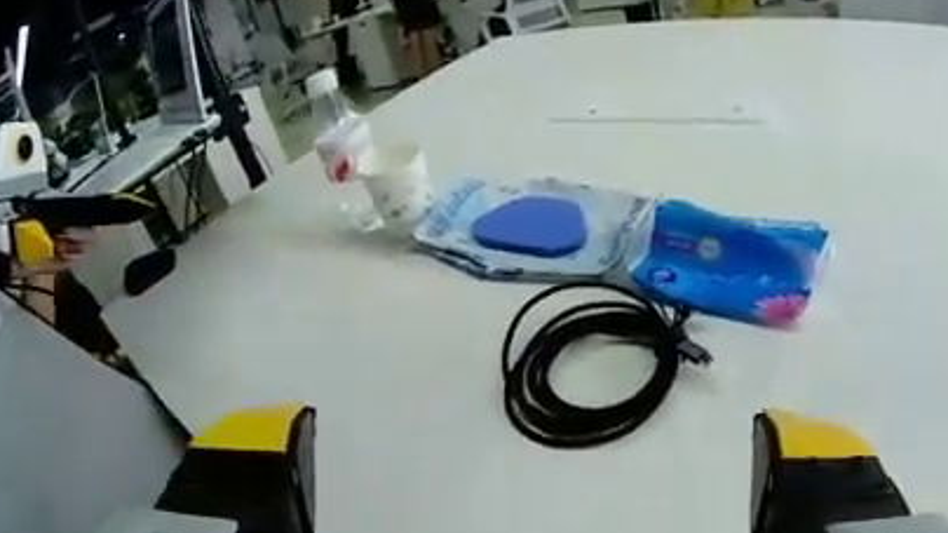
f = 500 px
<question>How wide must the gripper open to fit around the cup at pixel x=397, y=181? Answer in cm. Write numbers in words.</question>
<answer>six centimetres</answer>
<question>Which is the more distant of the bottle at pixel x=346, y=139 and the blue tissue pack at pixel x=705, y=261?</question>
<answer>the bottle</answer>
